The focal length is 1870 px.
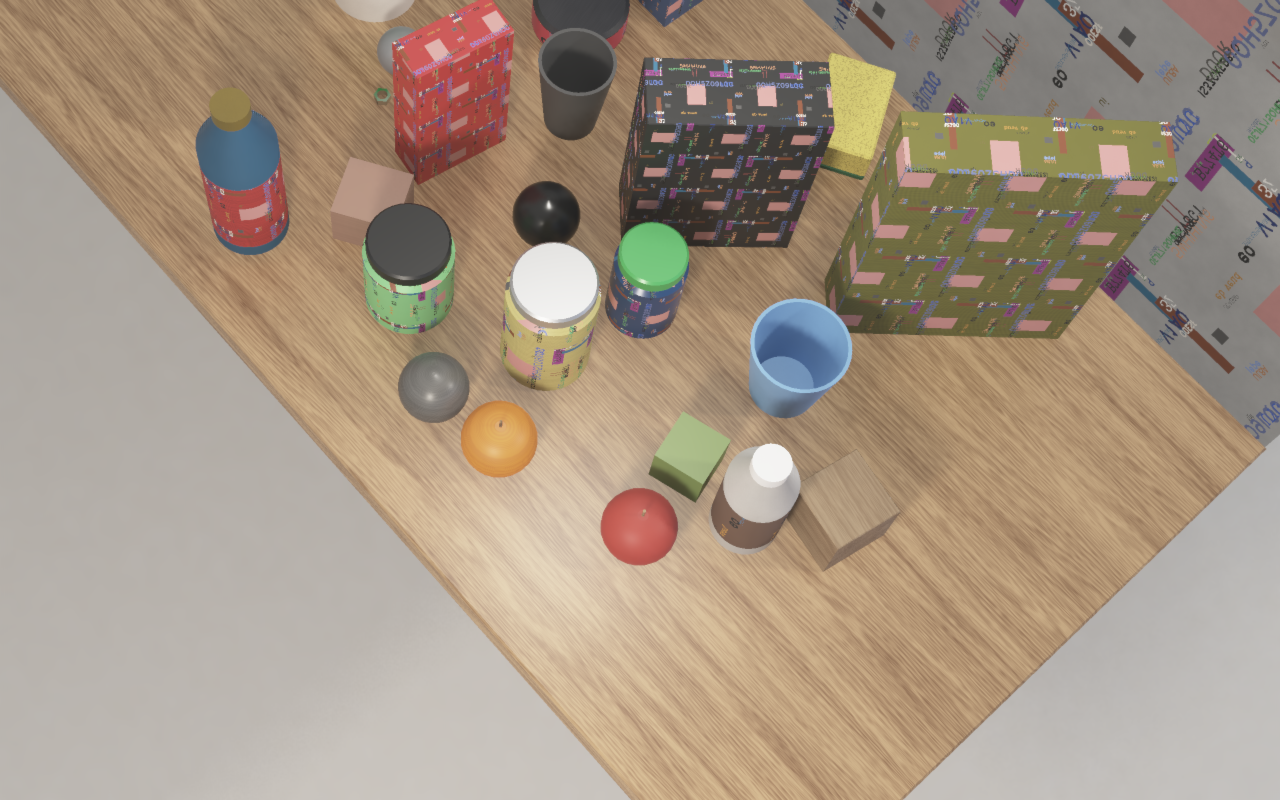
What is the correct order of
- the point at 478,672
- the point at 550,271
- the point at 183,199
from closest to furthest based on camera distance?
the point at 550,271, the point at 183,199, the point at 478,672

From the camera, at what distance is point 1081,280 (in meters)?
1.488

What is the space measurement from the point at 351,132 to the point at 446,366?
25.8cm

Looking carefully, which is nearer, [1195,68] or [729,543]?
[729,543]

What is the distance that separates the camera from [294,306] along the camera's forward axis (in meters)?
1.532

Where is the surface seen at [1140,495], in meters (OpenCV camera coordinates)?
(0.414, 0.079, 1.549)

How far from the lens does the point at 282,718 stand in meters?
2.060

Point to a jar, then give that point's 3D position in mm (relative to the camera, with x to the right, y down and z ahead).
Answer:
(408, 268), at (-178, -101, 1442)

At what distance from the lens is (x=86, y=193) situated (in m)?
2.273

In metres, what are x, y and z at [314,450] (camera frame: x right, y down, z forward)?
(-0.379, 0.059, 2.180)

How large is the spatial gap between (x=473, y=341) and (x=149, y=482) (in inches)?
29.73

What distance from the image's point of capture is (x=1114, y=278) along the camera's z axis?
2.012m

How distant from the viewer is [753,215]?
154.2cm

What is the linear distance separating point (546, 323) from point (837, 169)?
0.358m

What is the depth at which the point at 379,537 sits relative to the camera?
84.60 inches

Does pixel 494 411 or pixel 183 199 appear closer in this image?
pixel 494 411

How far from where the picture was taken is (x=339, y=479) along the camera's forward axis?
2.170 metres

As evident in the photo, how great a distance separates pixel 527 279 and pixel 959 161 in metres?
0.333

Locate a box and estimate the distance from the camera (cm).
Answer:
(995, 222), 139.3 cm
